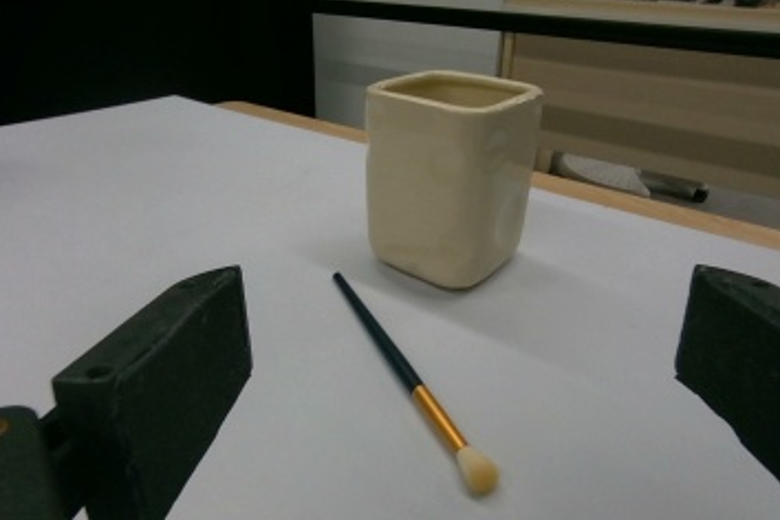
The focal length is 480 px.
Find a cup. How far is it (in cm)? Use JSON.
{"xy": [450, 120], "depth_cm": 22.5}
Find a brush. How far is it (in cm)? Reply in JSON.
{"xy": [477, 468], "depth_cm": 17.1}
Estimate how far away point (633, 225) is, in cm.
36.6
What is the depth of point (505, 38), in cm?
140.4
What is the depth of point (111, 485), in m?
0.060
